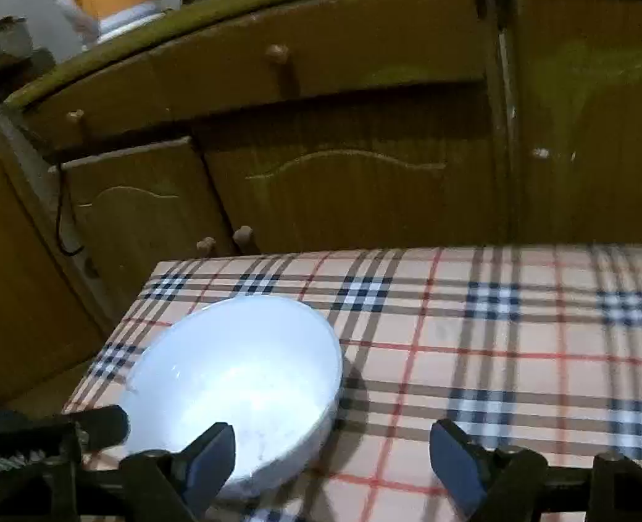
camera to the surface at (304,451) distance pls ~0.204 m
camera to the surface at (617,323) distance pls ~0.273 m
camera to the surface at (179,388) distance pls ~0.270 m
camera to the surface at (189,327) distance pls ~0.283 m
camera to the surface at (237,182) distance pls ~0.610 m
